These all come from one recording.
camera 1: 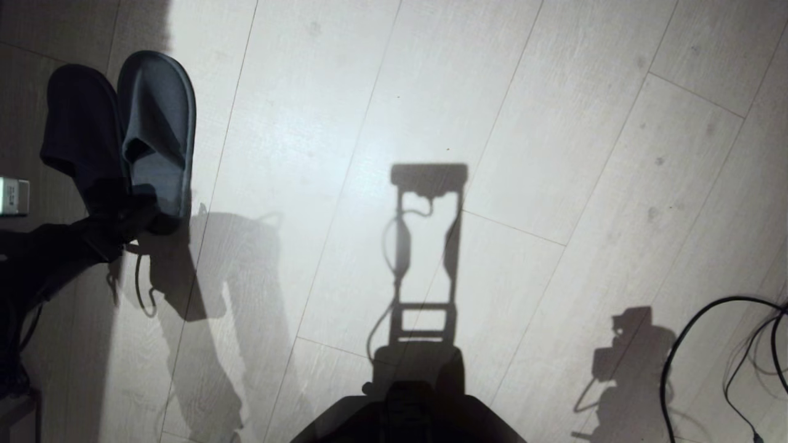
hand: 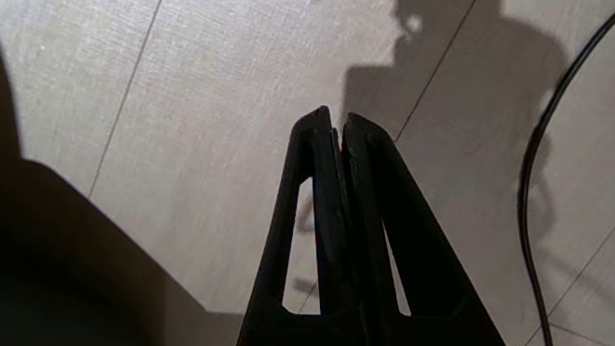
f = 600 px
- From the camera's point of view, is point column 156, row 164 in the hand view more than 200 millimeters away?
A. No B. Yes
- B.
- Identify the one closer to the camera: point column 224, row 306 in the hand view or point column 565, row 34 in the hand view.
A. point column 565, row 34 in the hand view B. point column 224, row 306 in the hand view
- A.
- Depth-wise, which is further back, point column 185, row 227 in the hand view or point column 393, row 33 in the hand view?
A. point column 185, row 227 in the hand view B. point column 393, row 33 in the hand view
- A.
